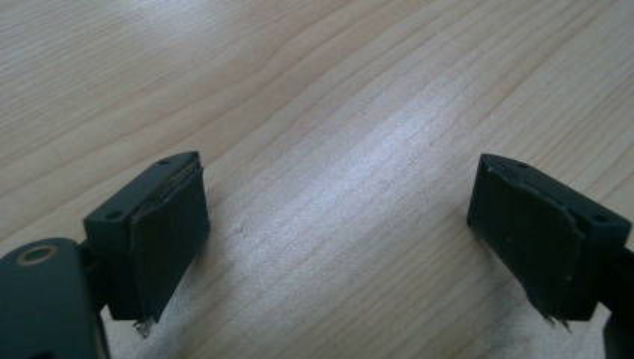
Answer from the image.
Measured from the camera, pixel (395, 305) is 0.093 meters away.
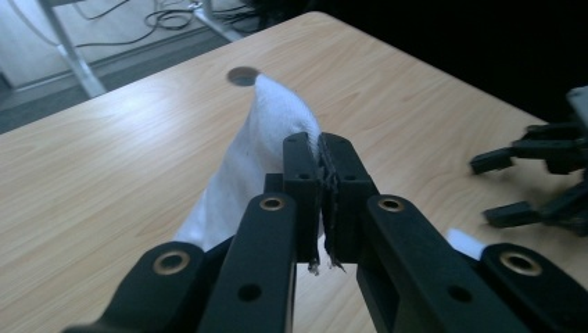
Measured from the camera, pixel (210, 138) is 0.350 meters away.
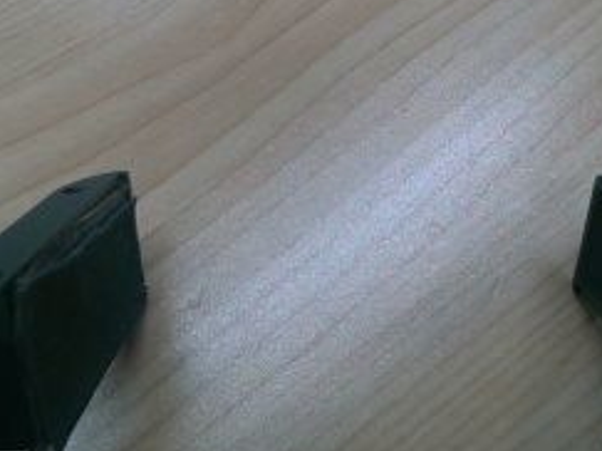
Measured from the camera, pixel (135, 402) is 0.095 meters away.
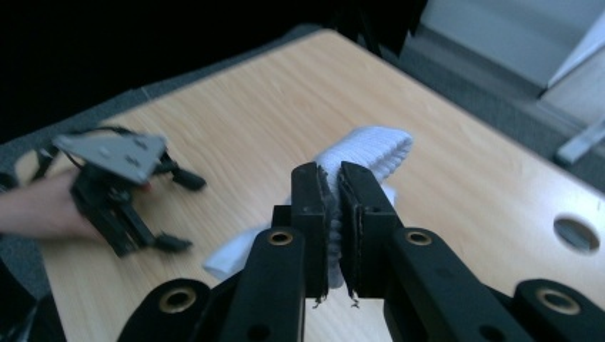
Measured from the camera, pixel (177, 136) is 0.477 meters away.
